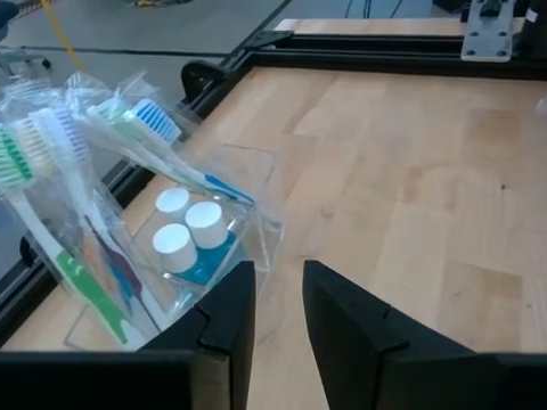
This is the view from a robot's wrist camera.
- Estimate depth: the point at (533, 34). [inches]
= 17.1
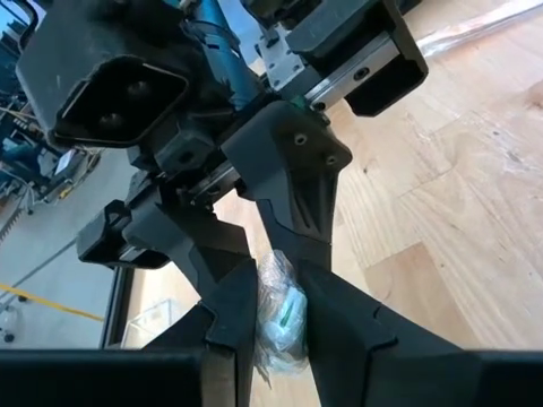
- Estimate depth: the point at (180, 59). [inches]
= 5.1
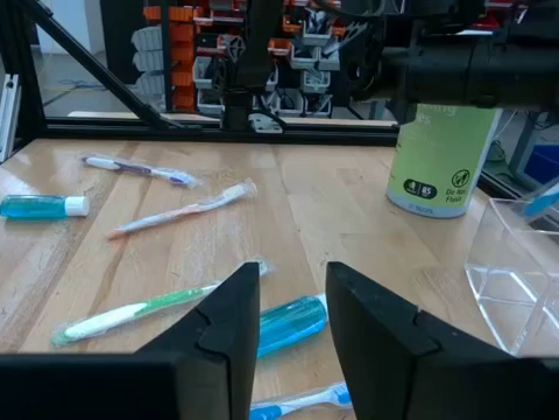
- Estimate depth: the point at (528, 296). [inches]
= 14.3
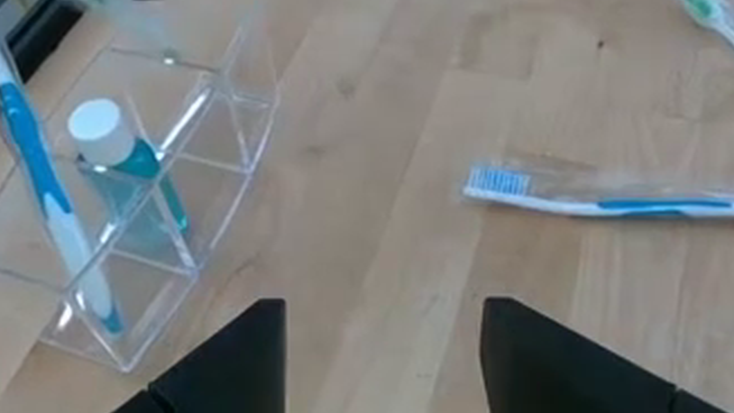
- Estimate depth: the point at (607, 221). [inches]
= 14.3
